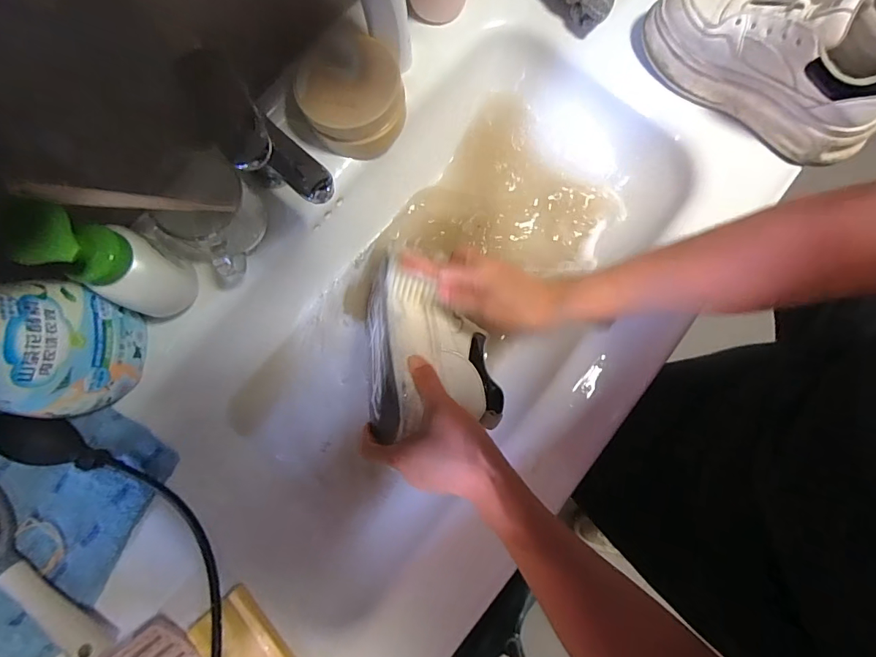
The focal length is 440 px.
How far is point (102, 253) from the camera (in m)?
0.33
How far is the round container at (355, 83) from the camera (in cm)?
47.1
